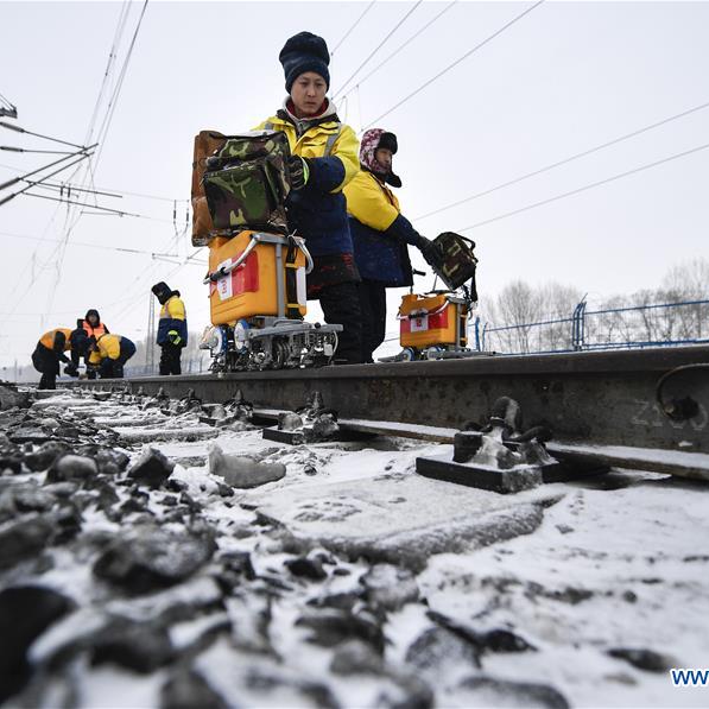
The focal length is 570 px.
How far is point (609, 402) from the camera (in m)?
1.082
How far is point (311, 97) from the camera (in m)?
2.317
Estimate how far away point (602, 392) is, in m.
1.094
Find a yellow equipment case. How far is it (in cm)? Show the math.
Location: (255, 278)
Endpoints: (209, 279), (304, 276)
Size in the image = sqrt((304 - 209)**2 + (279 - 276)**2) = 95 px
Physical size ~ 34.5 cm
Distance = focal length * physical size / size in the image = 570 * 34.5 / 95 = 207.0 cm
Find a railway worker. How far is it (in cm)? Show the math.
Location: (321, 184)
Endpoints: (299, 32), (347, 362)
Size in the image = sqrt((347 - 299)**2 + (362 - 32)**2) = 333 px
Physical size ~ 133.0 cm
Distance = focal length * physical size / size in the image = 570 * 133.0 / 333 = 227.7 cm
